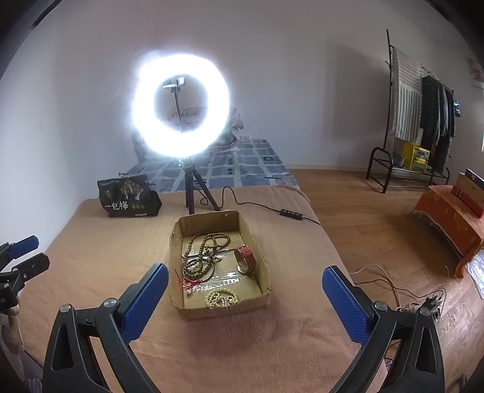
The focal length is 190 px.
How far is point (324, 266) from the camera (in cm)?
39.5
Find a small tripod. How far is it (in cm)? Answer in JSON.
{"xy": [187, 165], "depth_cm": 50.0}
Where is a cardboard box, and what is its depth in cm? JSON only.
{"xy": [253, 288], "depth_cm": 34.7}
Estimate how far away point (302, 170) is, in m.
1.822
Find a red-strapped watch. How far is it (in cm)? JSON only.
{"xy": [246, 261], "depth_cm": 35.3}
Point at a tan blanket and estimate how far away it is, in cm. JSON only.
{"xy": [295, 344], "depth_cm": 24.5}
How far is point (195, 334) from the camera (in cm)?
26.7
